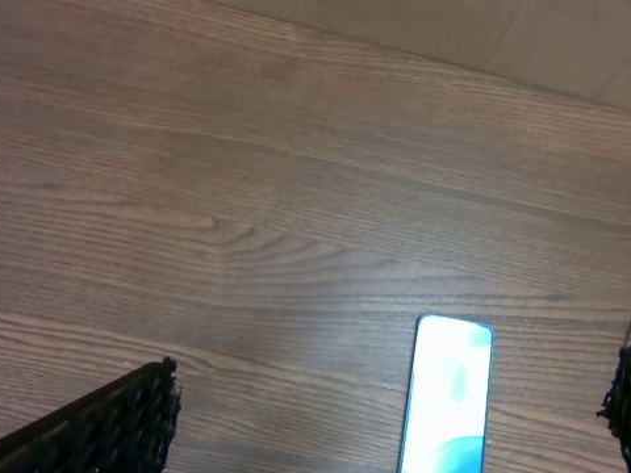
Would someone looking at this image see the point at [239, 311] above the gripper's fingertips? Yes.
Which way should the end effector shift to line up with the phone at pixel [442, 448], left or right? Right.
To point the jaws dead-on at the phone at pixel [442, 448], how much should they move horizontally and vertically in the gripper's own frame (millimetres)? Right by 56 mm / down by 269 mm.
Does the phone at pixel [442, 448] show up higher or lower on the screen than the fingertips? Lower.
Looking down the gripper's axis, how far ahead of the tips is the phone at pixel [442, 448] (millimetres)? Around 191 mm.
